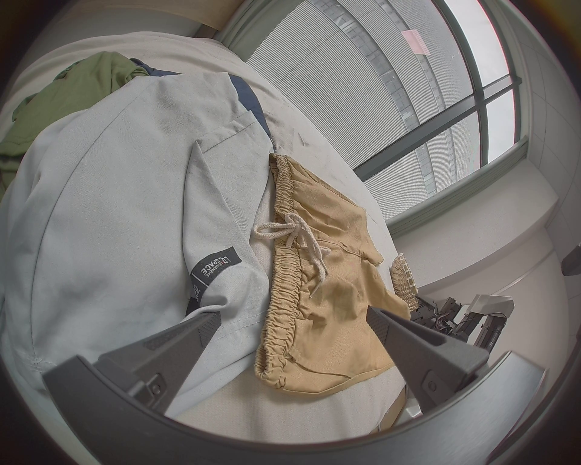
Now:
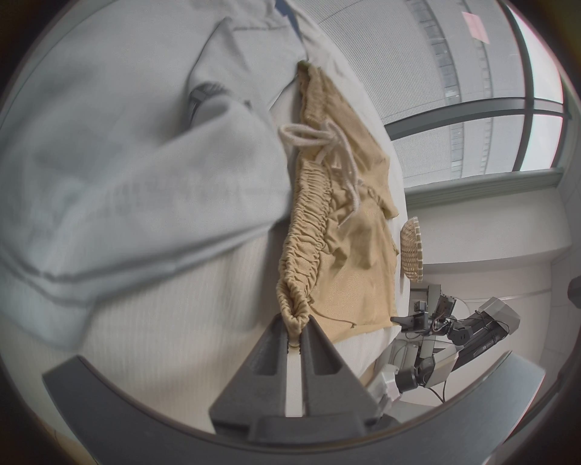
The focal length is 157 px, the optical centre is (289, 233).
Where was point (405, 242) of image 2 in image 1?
[397, 281]
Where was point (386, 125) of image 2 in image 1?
[356, 169]
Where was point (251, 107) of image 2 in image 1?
[236, 254]
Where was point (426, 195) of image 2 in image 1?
[409, 220]
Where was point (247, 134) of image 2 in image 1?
[238, 293]
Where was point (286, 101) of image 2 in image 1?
[262, 216]
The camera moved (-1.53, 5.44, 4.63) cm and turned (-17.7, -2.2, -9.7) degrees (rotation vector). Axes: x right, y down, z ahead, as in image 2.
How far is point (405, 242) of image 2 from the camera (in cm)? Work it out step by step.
Match in image 1: (397, 281)
Lens distortion: too large to triangulate
Depth by eye ~ 50.3 cm
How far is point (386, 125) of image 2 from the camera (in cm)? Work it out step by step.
Match in image 1: (356, 169)
Lens distortion: too large to triangulate
Depth by eye ~ 109.0 cm
